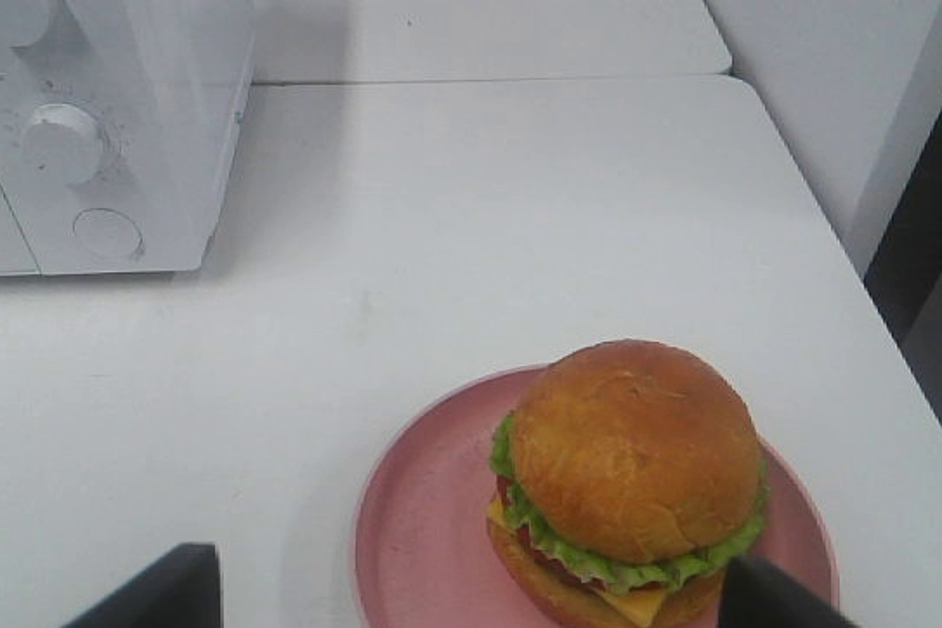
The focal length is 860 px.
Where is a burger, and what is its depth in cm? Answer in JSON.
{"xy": [628, 490], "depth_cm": 31.5}
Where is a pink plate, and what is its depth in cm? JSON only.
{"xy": [443, 608], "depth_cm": 37.2}
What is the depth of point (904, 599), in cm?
38.0
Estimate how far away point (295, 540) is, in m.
0.403
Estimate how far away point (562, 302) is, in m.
0.511
